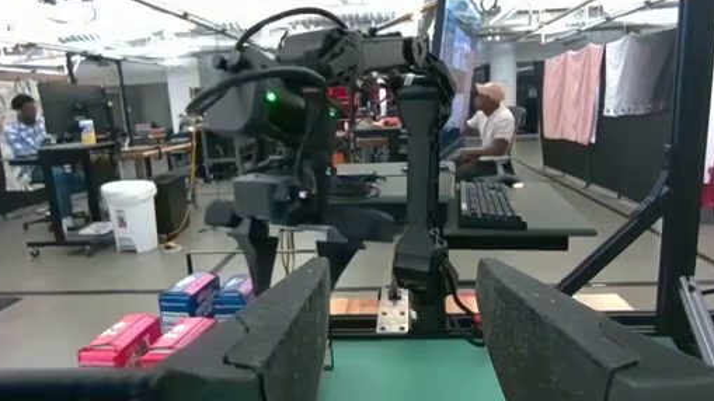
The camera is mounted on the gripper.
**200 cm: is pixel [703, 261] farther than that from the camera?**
Yep.

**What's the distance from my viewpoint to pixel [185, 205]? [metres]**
4.775 m.

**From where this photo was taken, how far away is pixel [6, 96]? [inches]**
194.4 in.

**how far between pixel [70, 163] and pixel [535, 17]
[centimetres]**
488.9 cm.

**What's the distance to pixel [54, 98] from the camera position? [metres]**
4.170 m.

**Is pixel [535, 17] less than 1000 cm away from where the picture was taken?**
Yep.

